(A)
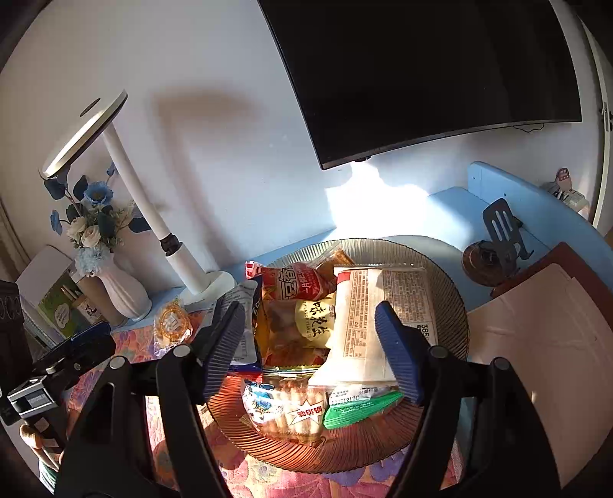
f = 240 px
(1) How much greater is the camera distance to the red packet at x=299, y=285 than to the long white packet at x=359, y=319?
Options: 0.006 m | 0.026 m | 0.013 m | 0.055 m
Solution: 0.055 m
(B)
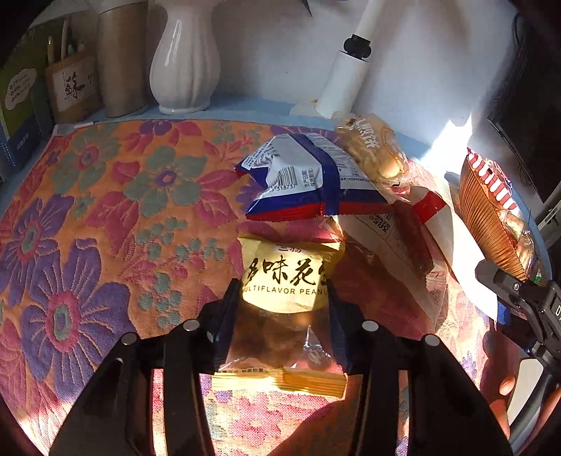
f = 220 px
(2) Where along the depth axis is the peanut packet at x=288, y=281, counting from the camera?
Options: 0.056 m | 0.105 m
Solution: 0.105 m
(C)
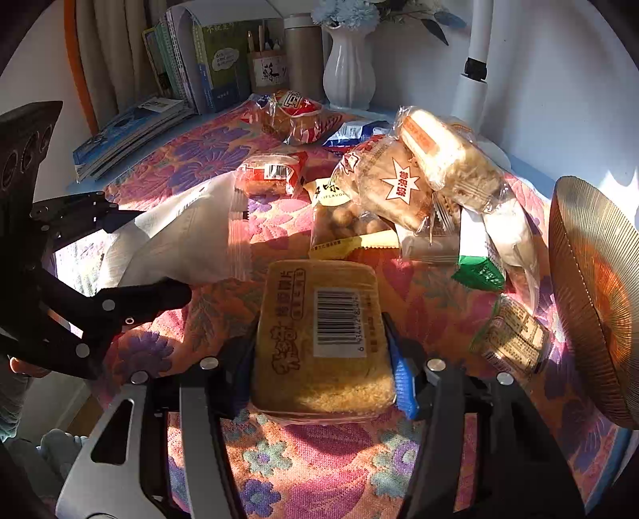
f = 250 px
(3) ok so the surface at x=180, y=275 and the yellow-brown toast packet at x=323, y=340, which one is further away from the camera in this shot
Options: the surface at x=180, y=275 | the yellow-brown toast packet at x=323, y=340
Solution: the surface at x=180, y=275
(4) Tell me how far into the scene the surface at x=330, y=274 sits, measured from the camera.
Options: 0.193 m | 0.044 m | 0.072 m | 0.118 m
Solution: 0.118 m
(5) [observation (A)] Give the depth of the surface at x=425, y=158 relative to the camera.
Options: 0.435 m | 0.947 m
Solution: 0.435 m
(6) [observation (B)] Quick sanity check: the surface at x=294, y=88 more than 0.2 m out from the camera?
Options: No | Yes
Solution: Yes
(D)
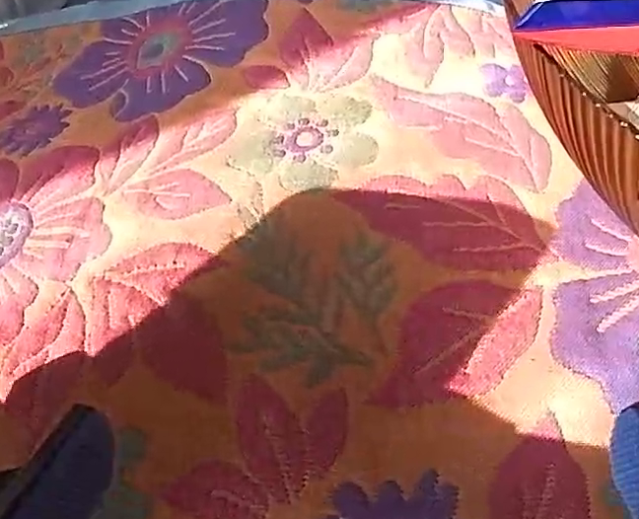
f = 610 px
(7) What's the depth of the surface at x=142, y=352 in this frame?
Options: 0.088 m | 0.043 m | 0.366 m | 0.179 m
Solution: 0.179 m
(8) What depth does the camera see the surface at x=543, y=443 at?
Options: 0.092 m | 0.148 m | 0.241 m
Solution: 0.148 m
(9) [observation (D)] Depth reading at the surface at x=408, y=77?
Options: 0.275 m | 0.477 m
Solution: 0.275 m
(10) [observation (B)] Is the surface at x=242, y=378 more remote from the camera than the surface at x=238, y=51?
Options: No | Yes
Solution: No
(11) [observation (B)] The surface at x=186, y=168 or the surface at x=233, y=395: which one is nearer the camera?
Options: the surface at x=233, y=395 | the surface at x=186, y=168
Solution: the surface at x=233, y=395
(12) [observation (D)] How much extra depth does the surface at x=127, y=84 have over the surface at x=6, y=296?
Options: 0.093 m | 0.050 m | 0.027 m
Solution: 0.093 m
